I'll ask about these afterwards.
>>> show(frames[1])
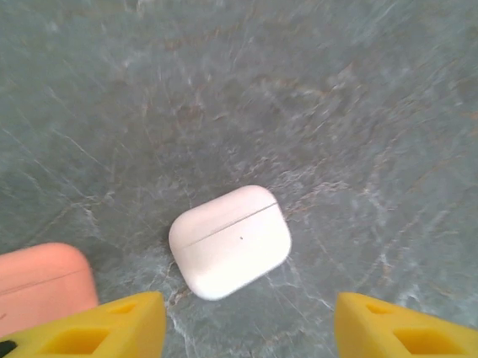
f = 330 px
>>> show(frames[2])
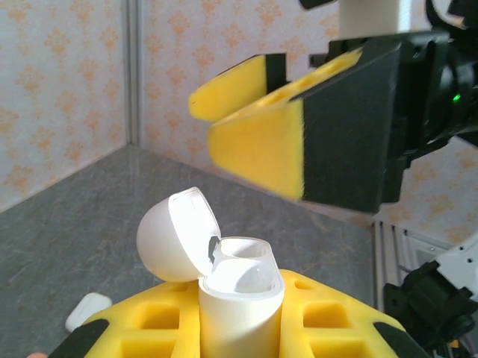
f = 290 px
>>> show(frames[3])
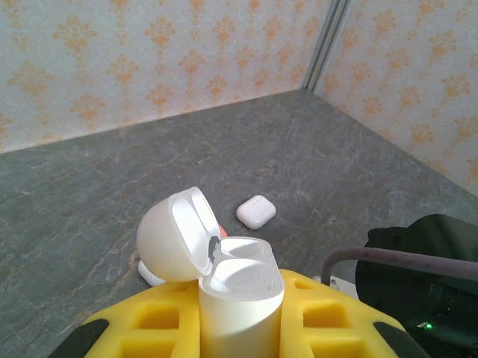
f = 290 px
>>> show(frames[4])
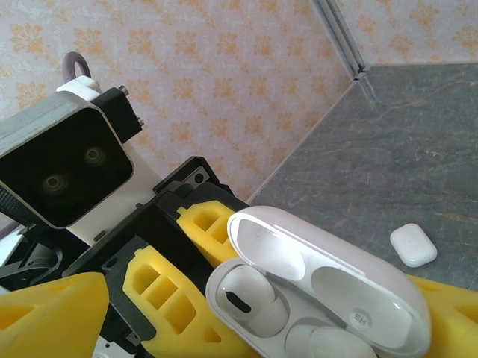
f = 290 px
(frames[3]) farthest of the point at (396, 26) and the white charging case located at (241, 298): the point at (396, 26)
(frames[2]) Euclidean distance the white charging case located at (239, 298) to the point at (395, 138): 87 mm
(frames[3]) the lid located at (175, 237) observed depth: 64 mm
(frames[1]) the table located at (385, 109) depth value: 247 mm
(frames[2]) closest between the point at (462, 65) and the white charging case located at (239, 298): the white charging case located at (239, 298)
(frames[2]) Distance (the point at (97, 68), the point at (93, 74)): 21 mm
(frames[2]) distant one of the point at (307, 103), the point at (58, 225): the point at (58, 225)
